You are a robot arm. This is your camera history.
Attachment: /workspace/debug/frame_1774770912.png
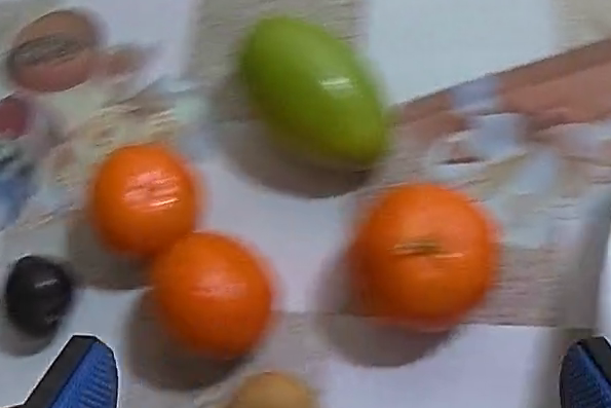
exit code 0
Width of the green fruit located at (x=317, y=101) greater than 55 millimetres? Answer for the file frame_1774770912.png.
No.
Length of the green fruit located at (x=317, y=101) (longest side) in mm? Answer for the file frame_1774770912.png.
56 millimetres.
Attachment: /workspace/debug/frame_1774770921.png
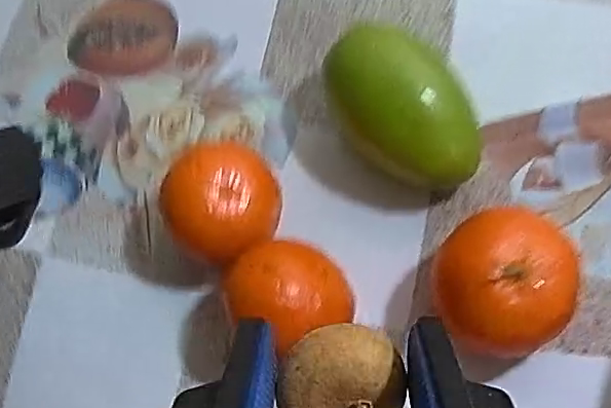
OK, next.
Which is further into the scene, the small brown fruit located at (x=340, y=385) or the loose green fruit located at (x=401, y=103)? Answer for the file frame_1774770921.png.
The loose green fruit.
